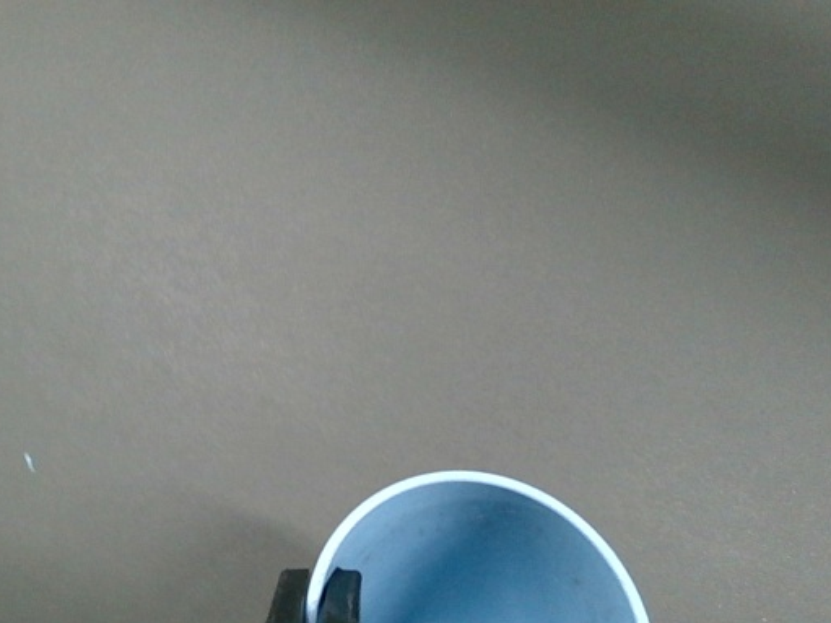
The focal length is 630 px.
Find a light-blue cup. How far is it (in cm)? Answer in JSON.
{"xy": [474, 562], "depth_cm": 19.4}
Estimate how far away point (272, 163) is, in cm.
32.6
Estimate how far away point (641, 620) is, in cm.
14.5
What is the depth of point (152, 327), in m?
0.306
